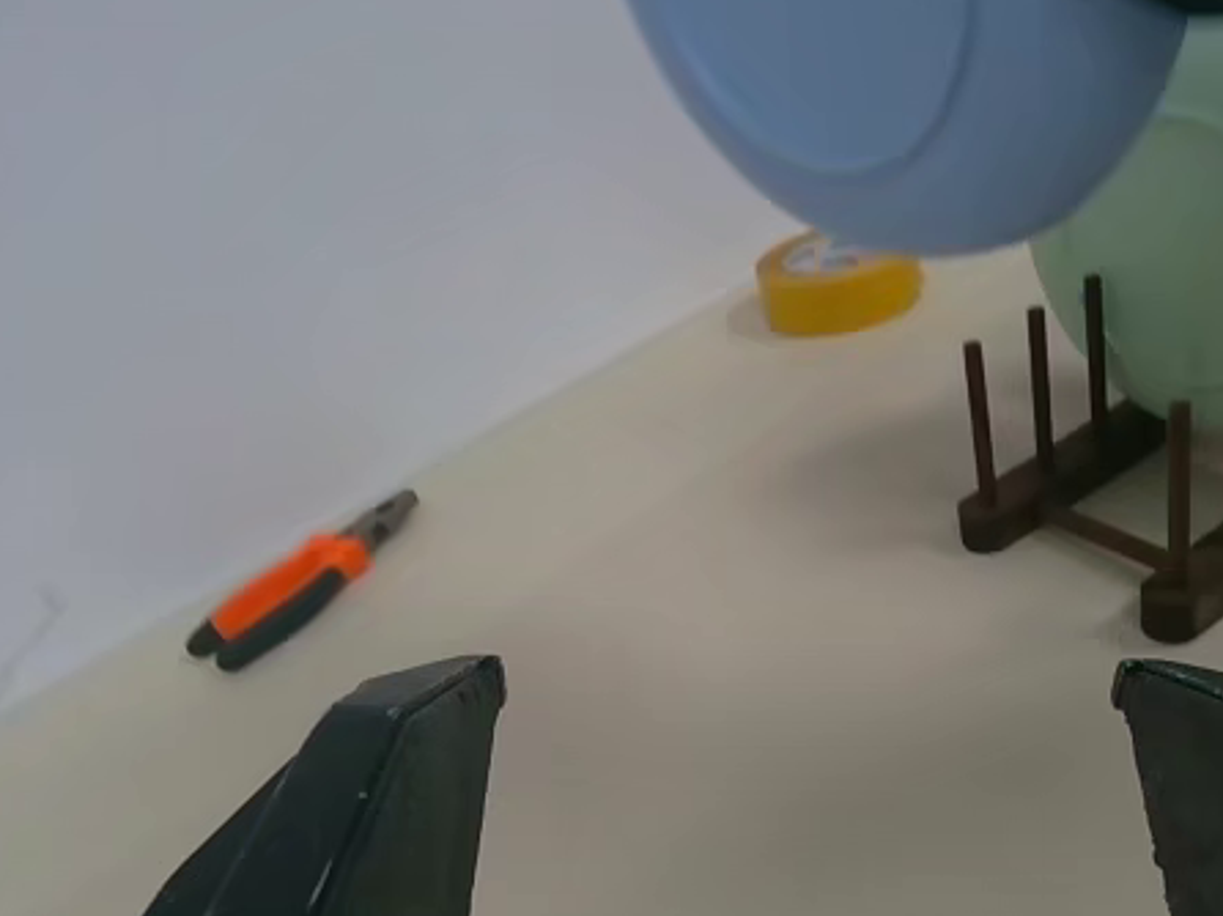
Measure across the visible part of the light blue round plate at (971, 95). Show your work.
Physical size ≈ 11.7 cm
Edges: (678, 95), (1161, 95)
Size in the image = 1161 - 678 = 483 px
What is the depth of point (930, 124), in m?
0.234
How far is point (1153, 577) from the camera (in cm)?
38.3
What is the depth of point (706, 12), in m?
0.255
